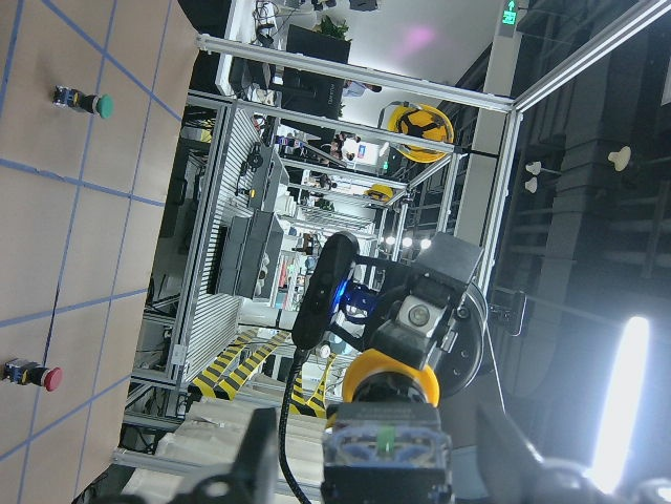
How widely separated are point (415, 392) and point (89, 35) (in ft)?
2.806

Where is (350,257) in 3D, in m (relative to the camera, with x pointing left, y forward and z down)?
(-0.009, 0.351, 0.003)

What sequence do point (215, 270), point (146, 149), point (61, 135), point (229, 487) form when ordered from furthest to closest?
point (215, 270) > point (146, 149) > point (61, 135) > point (229, 487)

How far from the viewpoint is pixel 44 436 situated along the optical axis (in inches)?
37.31

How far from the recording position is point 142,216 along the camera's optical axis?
1.216m

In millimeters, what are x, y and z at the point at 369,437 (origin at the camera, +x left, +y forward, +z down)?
(-14, 221, 83)

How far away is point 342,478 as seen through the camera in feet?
0.705

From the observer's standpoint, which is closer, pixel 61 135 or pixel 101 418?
pixel 61 135

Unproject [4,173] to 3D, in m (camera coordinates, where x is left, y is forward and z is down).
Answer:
(0.473, 0.687, -0.114)

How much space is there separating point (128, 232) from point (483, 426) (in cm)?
114.3

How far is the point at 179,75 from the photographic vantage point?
127.7cm

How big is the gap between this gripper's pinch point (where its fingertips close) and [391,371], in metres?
0.113

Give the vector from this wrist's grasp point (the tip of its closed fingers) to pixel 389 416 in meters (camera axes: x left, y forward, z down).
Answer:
(-0.012, 0.074, 0.020)

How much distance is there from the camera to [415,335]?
0.272 m

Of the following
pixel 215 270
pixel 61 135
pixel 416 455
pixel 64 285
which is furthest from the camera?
pixel 215 270

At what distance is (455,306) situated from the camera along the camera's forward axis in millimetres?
278

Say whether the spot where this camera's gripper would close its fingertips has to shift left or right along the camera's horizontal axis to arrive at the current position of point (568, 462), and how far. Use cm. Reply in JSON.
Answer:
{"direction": "right", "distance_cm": 4.4}

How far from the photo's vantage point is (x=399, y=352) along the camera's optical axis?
26.4 cm

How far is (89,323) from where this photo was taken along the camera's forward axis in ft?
3.436

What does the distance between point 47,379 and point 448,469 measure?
761 mm

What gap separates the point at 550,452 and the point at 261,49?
4.499ft

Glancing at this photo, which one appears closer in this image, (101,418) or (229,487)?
(229,487)

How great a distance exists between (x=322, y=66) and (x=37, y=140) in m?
0.782

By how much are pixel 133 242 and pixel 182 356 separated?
792 millimetres

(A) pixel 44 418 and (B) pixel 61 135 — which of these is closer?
(B) pixel 61 135

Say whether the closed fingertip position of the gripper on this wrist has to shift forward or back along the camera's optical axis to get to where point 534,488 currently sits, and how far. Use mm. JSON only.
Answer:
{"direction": "back", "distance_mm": 37}

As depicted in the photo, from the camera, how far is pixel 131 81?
3.339ft
